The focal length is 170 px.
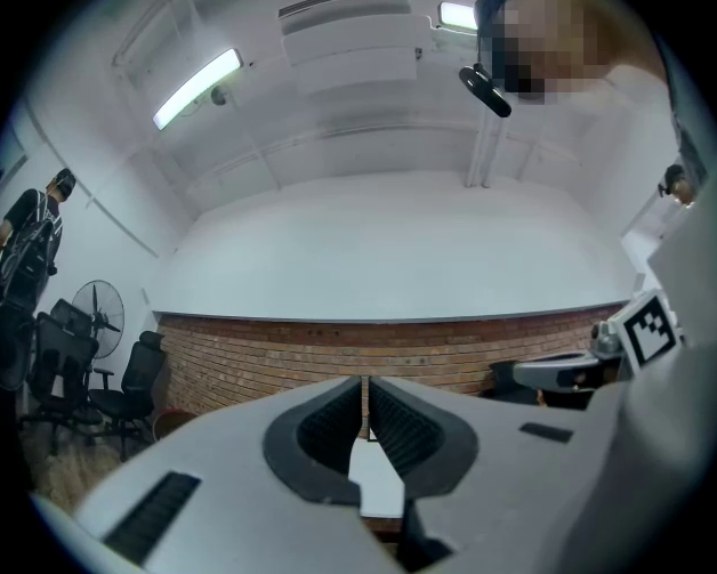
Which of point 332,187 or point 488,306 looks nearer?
point 488,306

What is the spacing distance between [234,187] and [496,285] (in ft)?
10.131

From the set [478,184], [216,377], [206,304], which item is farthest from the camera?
[478,184]

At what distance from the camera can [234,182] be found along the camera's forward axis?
1.827m

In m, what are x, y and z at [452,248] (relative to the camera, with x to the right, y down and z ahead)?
(0.661, -0.276, 1.102)

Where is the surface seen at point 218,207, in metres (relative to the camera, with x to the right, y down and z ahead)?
(-2.219, -1.274, 2.157)

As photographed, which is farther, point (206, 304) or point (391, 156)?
point (391, 156)

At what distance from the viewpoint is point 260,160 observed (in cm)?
156.8

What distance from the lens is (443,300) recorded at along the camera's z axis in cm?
93.8

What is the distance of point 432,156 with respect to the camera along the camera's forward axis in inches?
58.24

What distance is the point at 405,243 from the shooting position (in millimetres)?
1178

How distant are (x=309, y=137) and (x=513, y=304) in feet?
7.521

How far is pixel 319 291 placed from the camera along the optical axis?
1.105m

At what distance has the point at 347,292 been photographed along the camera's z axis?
1.065 m

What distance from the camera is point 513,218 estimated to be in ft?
3.789

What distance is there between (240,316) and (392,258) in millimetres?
1177

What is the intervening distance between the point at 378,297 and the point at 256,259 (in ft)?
3.649

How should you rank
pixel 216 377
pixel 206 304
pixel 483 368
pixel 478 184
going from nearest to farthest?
1. pixel 483 368
2. pixel 216 377
3. pixel 206 304
4. pixel 478 184

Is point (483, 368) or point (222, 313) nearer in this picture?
point (483, 368)

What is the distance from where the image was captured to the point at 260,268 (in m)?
1.305

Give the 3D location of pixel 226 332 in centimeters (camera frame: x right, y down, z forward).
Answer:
(-113.1, 38.7, 124.1)

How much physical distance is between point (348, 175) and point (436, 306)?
1745mm

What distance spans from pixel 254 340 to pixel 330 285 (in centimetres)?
74.5
